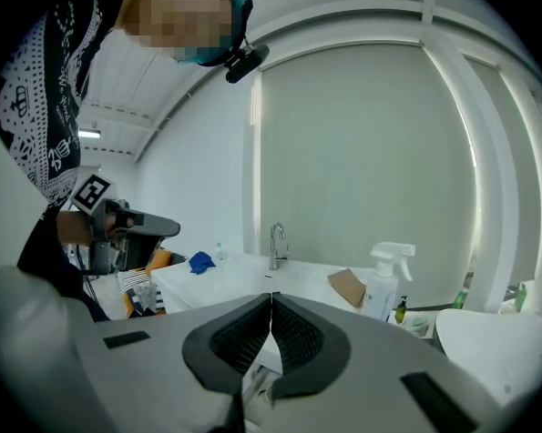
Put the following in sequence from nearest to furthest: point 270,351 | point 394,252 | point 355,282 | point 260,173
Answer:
point 394,252 < point 270,351 < point 355,282 < point 260,173

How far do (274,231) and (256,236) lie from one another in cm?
36.8

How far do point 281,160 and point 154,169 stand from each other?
2.350m

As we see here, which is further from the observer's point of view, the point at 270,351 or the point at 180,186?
the point at 180,186

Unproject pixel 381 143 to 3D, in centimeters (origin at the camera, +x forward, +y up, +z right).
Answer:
(63.4, 44.9, 65.4)

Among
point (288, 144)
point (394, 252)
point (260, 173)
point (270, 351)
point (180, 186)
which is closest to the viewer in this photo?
point (394, 252)

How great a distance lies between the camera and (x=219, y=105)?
1.070 m

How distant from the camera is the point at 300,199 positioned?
88.3 centimetres

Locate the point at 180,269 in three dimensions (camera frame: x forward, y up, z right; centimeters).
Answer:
(66.1, -29.8, -51.7)

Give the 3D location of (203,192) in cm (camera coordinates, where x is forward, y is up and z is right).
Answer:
(110.5, 21.4, -58.2)

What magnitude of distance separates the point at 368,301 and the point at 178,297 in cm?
56.7

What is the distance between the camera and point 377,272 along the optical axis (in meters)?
0.204

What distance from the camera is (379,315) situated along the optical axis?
173mm

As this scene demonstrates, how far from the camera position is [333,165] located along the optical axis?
77.7cm

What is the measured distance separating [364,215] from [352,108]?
0.709 meters

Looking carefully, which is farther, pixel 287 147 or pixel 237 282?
pixel 287 147

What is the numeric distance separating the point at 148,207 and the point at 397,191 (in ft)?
10.738

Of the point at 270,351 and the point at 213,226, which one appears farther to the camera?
the point at 213,226

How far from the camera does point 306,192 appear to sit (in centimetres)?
86.2

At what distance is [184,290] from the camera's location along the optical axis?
18.53 inches

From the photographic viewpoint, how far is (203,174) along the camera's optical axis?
1.114 m

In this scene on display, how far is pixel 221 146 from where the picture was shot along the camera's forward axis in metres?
1.006

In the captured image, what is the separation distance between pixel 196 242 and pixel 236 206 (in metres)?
0.609
